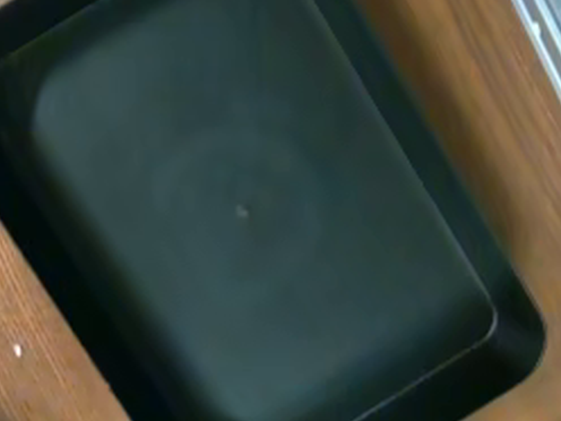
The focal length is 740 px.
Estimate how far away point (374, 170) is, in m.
0.372
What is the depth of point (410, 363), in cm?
37.9
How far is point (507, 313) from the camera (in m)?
0.377
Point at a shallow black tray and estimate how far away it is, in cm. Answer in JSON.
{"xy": [182, 123], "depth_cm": 36.3}
